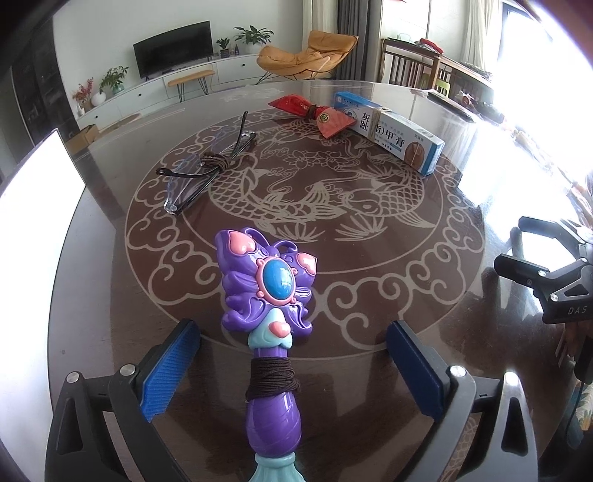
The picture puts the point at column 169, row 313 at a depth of 120 millimeters.
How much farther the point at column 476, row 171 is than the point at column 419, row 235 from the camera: 66 millimeters.
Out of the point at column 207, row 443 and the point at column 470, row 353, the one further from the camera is the point at column 470, row 353.
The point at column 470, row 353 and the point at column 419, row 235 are 94 millimeters apart.
